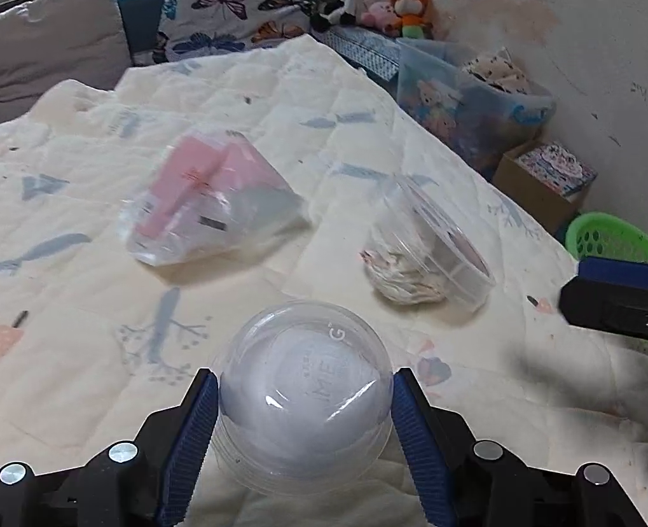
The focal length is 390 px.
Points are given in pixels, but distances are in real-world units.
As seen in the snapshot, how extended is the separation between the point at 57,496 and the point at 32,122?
1.478ft

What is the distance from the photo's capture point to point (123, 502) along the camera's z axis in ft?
0.19

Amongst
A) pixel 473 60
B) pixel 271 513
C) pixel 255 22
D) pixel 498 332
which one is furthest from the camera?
pixel 255 22

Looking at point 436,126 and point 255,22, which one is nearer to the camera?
point 436,126

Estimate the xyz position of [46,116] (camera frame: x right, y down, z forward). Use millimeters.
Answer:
(-314, -173, 342)

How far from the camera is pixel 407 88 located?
1074 millimetres

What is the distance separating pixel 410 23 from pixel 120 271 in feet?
4.61

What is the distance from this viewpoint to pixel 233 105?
0.39m

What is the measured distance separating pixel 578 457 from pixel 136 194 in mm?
339

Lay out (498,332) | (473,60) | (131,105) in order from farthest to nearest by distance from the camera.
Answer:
(473,60) → (131,105) → (498,332)

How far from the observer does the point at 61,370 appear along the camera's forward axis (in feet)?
0.53

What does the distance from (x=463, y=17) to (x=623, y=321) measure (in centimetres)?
136.2

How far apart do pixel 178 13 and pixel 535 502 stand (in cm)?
156.3

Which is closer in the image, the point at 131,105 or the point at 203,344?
the point at 203,344

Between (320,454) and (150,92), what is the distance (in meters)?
0.43

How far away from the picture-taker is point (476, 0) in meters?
1.01

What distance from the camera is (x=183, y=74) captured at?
42.0cm

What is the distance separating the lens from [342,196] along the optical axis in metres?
0.29

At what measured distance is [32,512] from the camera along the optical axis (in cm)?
4.8

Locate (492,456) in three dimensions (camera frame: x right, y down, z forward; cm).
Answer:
(3.8, 4.2, 7.3)

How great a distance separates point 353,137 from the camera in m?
0.36

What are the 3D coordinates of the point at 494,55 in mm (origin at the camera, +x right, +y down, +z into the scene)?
(487, -587, 919)

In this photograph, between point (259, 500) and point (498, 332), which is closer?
point (259, 500)
